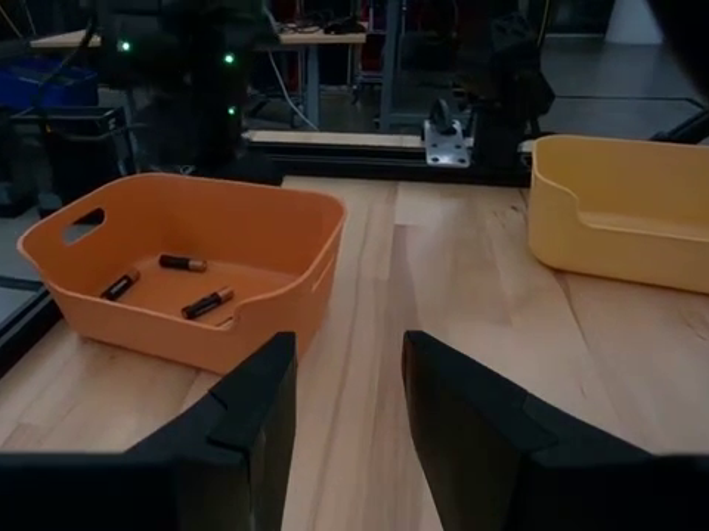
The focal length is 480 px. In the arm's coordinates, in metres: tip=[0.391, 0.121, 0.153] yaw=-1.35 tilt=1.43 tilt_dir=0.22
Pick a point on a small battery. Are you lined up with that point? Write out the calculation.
Small battery: pixel (172, 263)
Going straight down, the gripper lands: below the image
Offset right in the image ~ -0.126 m
Offset up in the image ~ 0.282 m
Image right, in the arm's axes = (cos(yaw), sin(yaw)) = (cos(-1.35), sin(-1.35)) = (0.219, -0.976)
Image up, in the arm's axes = (-sin(yaw), cos(yaw)) = (0.976, 0.219)
Move = offset right * image right + offset up * image up = -0.126 * (0.219, -0.976) + 0.282 * (0.976, 0.219) = (0.248, 0.185) m
Goal = tip + move = (0.391, 0.121) + (0.248, 0.185) = (0.639, 0.306) m
Length of the move = sqrt(0.248**2 + 0.185**2) = 0.309 m
Lined up (within 0.02 m)? 0.309 >= 0.02, so no
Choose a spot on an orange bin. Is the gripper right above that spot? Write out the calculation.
Orange bin: pixel (260, 229)
Going straight down, the gripper lands: below the image
Offset right in the image ~ -0.046 m
Offset up in the image ~ 0.266 m
Image right, in the arm's axes = (cos(yaw), sin(yaw)) = (cos(-1.35), sin(-1.35)) = (0.219, -0.976)
Image up, in the arm's axes = (-sin(yaw), cos(yaw)) = (0.976, 0.219)
Move = offset right * image right + offset up * image up = -0.046 * (0.219, -0.976) + 0.266 * (0.976, 0.219) = (0.250, 0.103) m
Goal = tip + move = (0.391, 0.121) + (0.250, 0.103) = (0.641, 0.224) m
Length of the move = sqrt(0.250**2 + 0.103**2) = 0.270 m
Lined up (within 0.02 m)? 0.270 >= 0.02, so no
